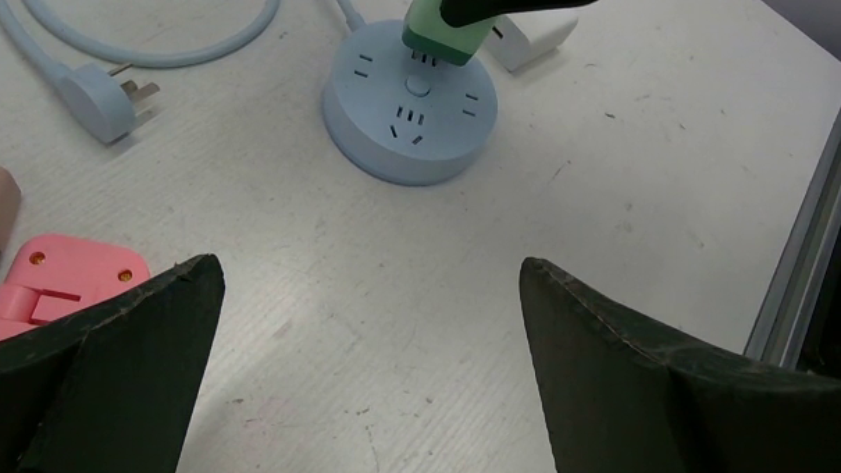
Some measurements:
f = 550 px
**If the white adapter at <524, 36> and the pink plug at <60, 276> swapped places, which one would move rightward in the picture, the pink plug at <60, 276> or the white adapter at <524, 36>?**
the pink plug

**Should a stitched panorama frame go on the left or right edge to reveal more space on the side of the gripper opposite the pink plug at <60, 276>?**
right

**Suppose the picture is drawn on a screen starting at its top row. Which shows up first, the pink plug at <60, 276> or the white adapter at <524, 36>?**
the white adapter

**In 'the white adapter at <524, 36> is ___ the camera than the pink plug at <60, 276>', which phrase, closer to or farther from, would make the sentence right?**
farther from

